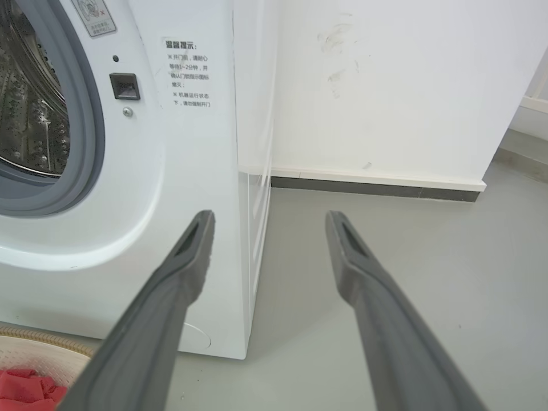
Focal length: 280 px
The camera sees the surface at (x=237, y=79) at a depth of twenty-two centimetres.
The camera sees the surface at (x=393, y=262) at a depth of seventy-two centimetres.
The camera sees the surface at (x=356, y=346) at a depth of fifty-five centimetres.
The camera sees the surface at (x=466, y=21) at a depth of sixty-six centimetres.
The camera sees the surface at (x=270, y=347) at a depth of fifty-four centimetres.
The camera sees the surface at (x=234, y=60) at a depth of twenty-one centimetres.
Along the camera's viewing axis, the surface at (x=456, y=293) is sixty-five centimetres out.
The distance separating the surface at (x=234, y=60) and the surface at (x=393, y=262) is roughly sixty-six centimetres.
